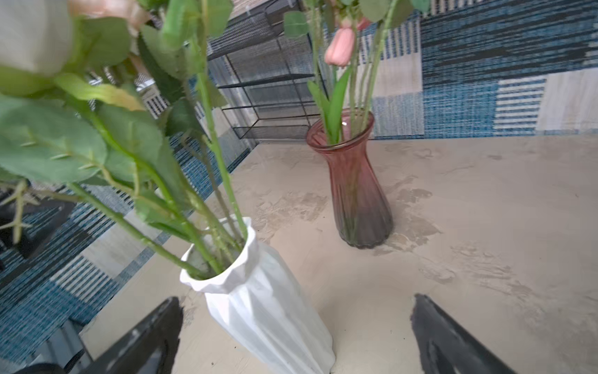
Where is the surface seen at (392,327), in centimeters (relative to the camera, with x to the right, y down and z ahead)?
(12.8, 17.9, 33.0)

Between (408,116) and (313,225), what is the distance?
0.371 metres

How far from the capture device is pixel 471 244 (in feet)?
1.216

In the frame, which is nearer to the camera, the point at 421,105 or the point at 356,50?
the point at 356,50

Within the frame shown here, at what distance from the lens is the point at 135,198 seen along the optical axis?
0.142 metres

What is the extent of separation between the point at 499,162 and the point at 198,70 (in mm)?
551

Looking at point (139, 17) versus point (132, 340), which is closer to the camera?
point (132, 340)

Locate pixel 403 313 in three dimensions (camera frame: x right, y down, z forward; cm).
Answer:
(14.7, 16.4, 33.7)

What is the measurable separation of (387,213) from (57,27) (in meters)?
0.413

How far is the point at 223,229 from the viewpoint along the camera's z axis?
21.2 cm

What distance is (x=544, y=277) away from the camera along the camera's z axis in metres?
0.309

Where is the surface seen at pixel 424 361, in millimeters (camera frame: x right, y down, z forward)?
(46, 60, 89)

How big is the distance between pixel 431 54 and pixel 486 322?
47.8 cm

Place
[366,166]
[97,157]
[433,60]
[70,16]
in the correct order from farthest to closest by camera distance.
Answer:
[433,60] > [366,166] > [97,157] > [70,16]

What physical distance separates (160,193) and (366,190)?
28.6 centimetres

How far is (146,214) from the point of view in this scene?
0.486 feet

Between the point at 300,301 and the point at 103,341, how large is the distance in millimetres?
524

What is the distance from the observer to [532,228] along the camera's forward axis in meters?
0.356

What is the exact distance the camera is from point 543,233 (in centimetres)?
34.7

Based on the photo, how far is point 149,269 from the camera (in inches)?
24.06

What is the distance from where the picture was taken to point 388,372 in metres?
0.299

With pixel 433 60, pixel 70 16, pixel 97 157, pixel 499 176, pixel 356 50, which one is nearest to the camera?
pixel 70 16

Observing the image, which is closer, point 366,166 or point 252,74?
point 366,166
